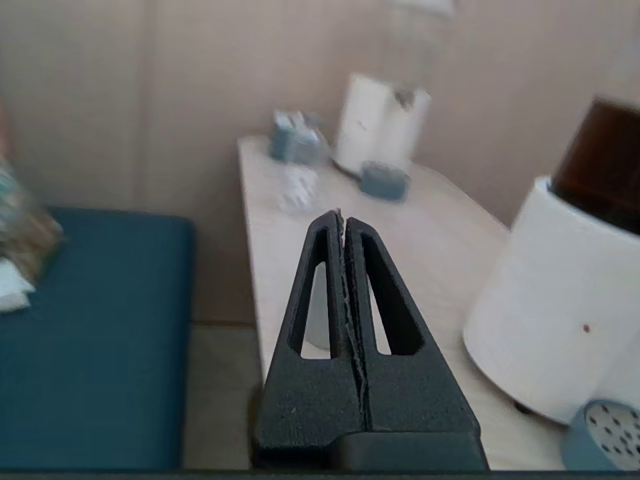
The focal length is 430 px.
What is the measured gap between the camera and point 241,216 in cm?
144.4

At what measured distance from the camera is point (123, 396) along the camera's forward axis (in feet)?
2.342

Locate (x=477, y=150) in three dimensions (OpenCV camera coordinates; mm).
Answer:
(534, -306, 1508)

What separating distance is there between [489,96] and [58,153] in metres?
1.323

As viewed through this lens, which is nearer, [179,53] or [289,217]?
[289,217]

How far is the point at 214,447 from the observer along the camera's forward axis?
1173mm

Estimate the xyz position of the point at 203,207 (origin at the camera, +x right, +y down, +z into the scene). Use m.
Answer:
(-0.382, -0.108, 1.399)

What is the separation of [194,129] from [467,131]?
880 mm

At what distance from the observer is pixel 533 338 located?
1.575 ft

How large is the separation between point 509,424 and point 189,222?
43.54 inches

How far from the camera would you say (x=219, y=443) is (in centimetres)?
118.4

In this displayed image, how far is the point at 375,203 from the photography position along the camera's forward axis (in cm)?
103.2

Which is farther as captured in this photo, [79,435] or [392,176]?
[392,176]

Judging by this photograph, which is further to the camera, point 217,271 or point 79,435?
point 217,271

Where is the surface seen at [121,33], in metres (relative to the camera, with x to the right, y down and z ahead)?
(-0.514, -0.532, 1.096)

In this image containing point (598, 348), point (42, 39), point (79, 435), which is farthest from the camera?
point (42, 39)

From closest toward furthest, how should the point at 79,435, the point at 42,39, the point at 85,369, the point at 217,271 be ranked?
the point at 79,435, the point at 85,369, the point at 42,39, the point at 217,271

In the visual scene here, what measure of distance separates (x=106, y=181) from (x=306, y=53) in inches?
27.60

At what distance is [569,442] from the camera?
1.514 feet

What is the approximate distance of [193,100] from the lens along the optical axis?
1.225 m

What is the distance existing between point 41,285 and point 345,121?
0.814m

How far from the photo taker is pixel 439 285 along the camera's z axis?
2.434 feet

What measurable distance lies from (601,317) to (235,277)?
1.265 m
